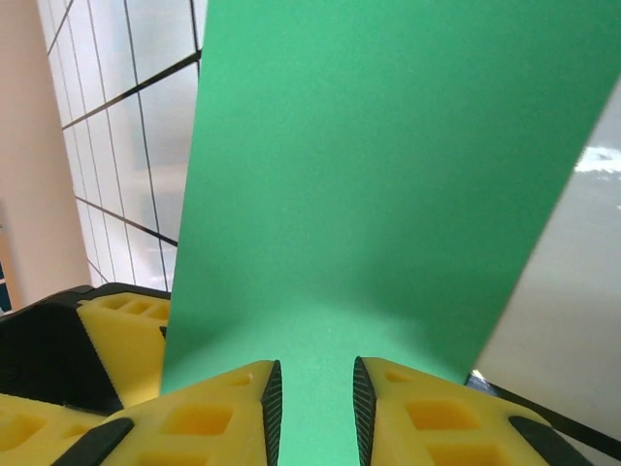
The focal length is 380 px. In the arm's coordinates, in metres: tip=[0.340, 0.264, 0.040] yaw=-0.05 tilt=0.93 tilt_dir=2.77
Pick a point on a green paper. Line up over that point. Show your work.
Green paper: pixel (386, 148)
Where the gripper would land: (390, 345)
Error right in the picture ≈ -0.002 m
Error up in the picture ≈ 0.055 m
Picture right, in the arm's axes = (cos(yaw), sin(yaw)) = (cos(-0.05), sin(-0.05)) = (0.999, -0.050)
Picture up, in the arm's axes = (-sin(yaw), cos(yaw)) = (0.050, 0.999)
Move = error right × picture right + error up × picture up = -0.002 × (0.999, -0.050) + 0.055 × (0.050, 0.999) = (0.001, 0.055) m
Goal = tip + move = (0.340, 0.264) + (0.001, 0.055) = (0.341, 0.319) m
Distance to move = √(0.001² + 0.055²) = 0.055 m
Lined up before the move (within 0.02 m)? 0.055 ≥ 0.02, so no
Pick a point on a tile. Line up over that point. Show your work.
Tile: pixel (126, 125)
Where the gripper would land: (390, 345)
Error right in the picture ≈ -0.253 m
Error up in the picture ≈ 0.079 m
Picture right, in the arm's axes = (cos(yaw), sin(yaw)) = (cos(-0.05), sin(-0.05)) = (0.999, -0.050)
Picture up, in the arm's axes = (-sin(yaw), cos(yaw)) = (0.050, 0.999)
Move = error right × picture right + error up × picture up = -0.253 × (0.999, -0.050) + 0.079 × (0.050, 0.999) = (-0.249, 0.092) m
Goal = tip + move = (0.340, 0.264) + (-0.249, 0.092) = (0.091, 0.356) m
Distance to move = √((-0.249)² + 0.092²) = 0.265 m
Lined up before the move (within 0.02 m)? 0.265 ≥ 0.02, so no
